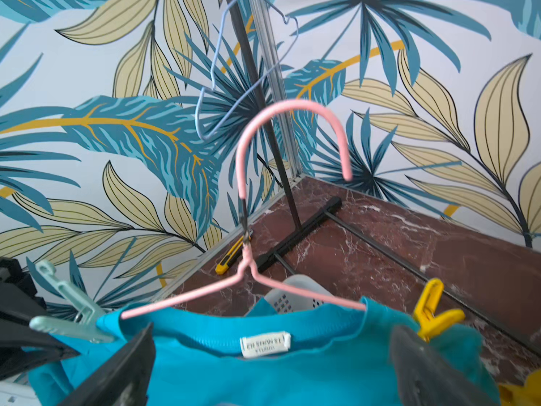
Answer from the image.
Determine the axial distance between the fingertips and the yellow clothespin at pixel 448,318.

approximately 6.1 centimetres

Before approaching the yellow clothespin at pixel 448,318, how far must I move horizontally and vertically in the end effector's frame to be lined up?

right: 12.7 centimetres and down: 6.3 centimetres

